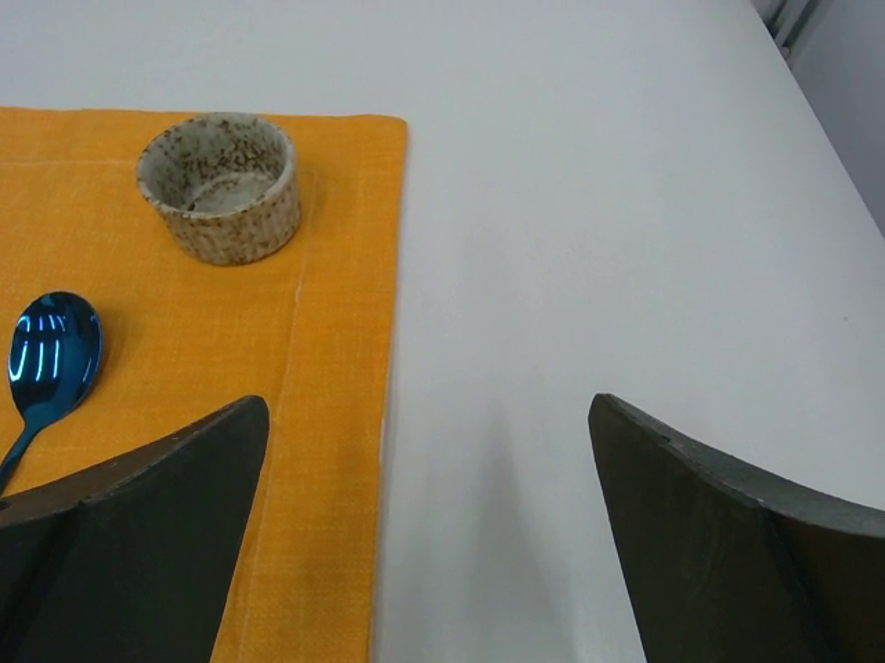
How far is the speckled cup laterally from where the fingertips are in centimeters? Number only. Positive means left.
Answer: 11.6
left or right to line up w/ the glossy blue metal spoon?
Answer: left
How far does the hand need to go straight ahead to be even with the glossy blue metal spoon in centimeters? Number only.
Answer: 5.8
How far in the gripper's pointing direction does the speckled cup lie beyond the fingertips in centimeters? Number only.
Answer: 17.1
